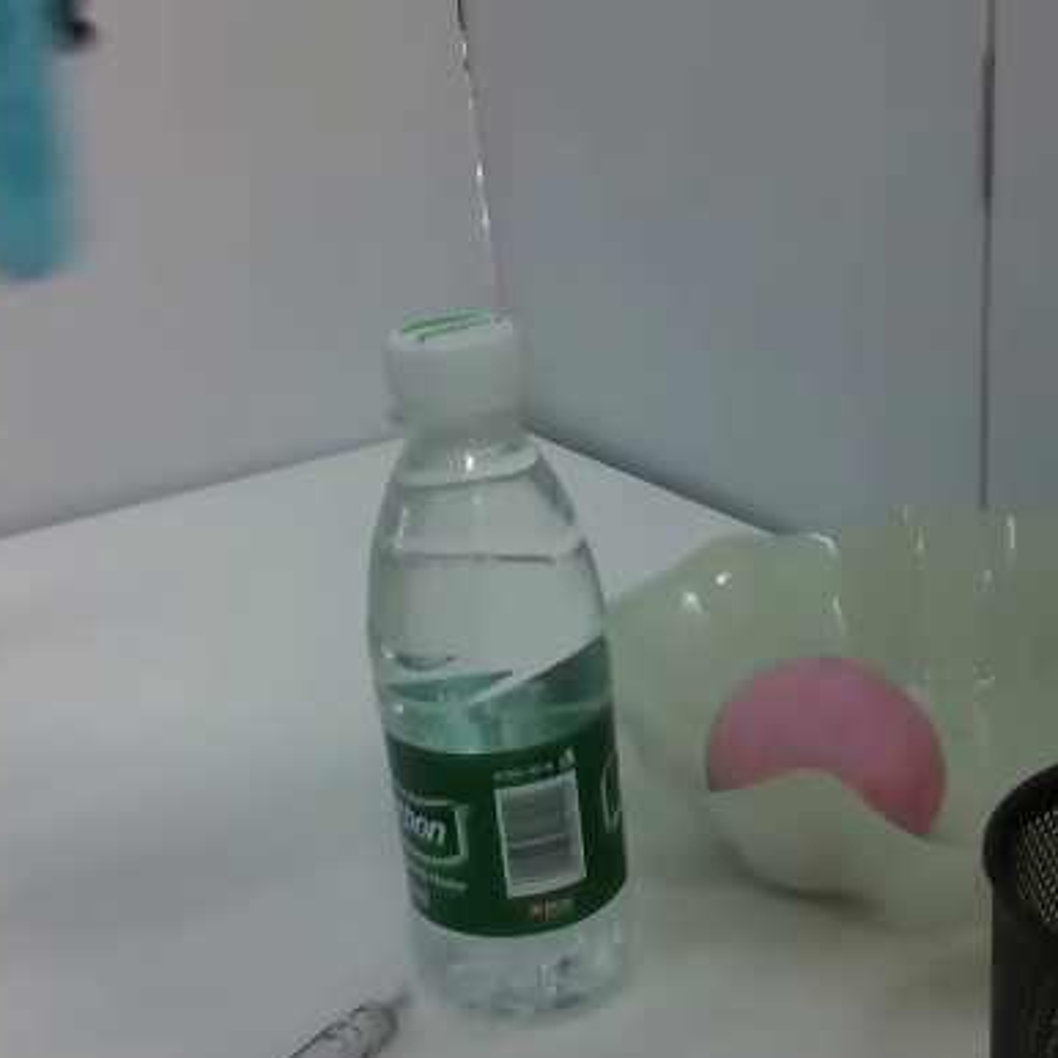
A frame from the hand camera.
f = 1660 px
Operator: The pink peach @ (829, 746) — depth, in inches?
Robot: About 17.9 inches
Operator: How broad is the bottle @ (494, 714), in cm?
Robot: About 5.7 centimeters
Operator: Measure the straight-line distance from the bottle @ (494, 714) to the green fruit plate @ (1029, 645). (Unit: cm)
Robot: About 23.9 centimeters
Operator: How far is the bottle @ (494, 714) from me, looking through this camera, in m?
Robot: About 0.399 meters
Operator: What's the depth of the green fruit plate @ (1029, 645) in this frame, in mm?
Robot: About 561 millimeters
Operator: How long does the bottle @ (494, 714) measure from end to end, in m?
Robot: About 0.182 meters
